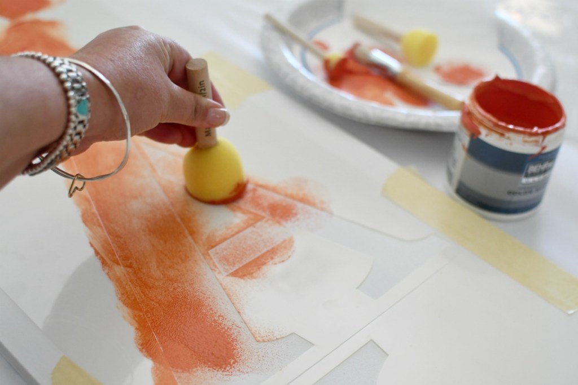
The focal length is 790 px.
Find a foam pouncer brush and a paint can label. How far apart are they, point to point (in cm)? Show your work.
Foam pouncer brush: at (210, 153), depth ≈ 49.7 cm
Paint can label: at (498, 175), depth ≈ 48.4 cm
Gap in the image plane ≈ 17.7 cm
Depth gap = 49.7 − 48.4 = 1.3 cm
Straight-line distance = √(gap in the image plane² + depth gap²) = √(17.7² + 1.3²) = 17.7 cm
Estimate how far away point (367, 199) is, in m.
0.514
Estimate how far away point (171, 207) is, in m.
0.502
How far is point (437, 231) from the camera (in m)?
0.497
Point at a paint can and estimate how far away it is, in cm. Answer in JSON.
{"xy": [506, 148], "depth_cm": 47.0}
